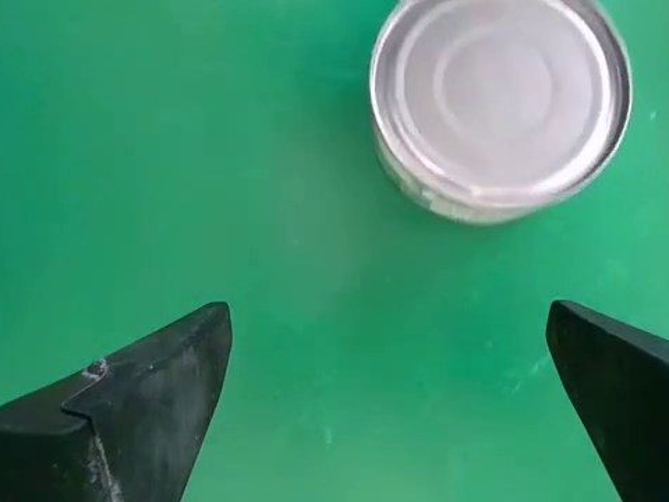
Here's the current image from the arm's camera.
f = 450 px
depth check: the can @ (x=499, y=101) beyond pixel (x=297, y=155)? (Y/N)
N
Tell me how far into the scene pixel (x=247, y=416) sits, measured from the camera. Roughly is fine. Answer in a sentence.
Pixel (x=247, y=416) has a depth from the camera of 18 centimetres.
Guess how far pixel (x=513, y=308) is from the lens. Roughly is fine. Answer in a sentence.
Seen from the camera, pixel (x=513, y=308) lies at a depth of 17 centimetres.
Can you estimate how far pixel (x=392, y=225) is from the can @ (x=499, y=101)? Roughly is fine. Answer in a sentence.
The vector from the can @ (x=499, y=101) to pixel (x=392, y=225) has a length of 6 centimetres.
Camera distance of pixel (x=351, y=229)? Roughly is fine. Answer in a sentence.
The picture puts pixel (x=351, y=229) at a depth of 18 centimetres.
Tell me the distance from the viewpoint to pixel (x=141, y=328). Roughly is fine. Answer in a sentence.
The camera is separated from pixel (x=141, y=328) by 18 centimetres.
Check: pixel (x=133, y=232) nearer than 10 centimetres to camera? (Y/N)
N
